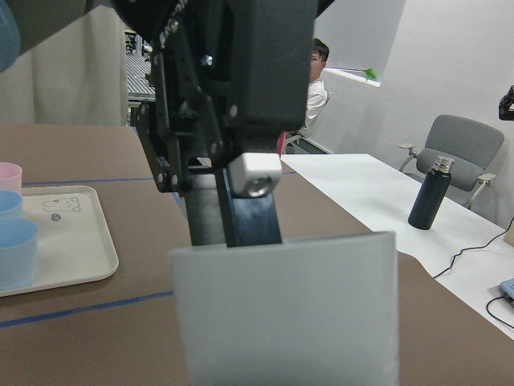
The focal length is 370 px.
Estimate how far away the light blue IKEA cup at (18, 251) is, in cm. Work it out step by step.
Real size ≈ 9.8 cm
Edges: (18, 217), (18, 287)
Size in the image = 287 - 217 = 70 px
Depth = focal length * real size / size in the image = 370 * 9.8 / 70 = 51.8 cm
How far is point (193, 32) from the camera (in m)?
0.17
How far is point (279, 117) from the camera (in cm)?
15.1
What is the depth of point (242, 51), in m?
0.15
